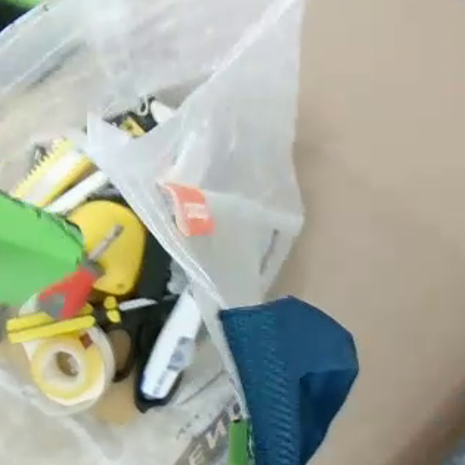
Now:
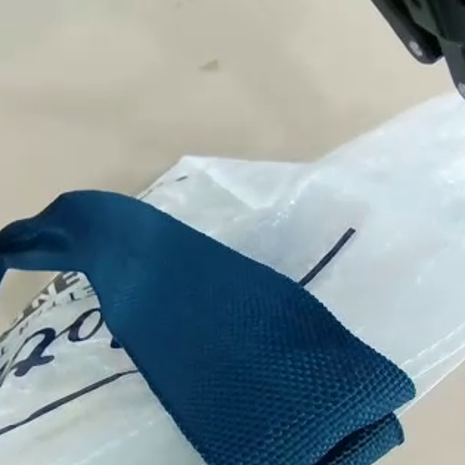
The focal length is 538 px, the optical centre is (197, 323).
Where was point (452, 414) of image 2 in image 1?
[378, 263]
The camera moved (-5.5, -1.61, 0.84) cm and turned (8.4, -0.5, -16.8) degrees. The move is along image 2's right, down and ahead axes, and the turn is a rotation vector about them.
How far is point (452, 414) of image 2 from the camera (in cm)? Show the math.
In image 1: (378, 263)
Lens distortion: too large to triangulate
Depth by eye ≈ 36.4 cm
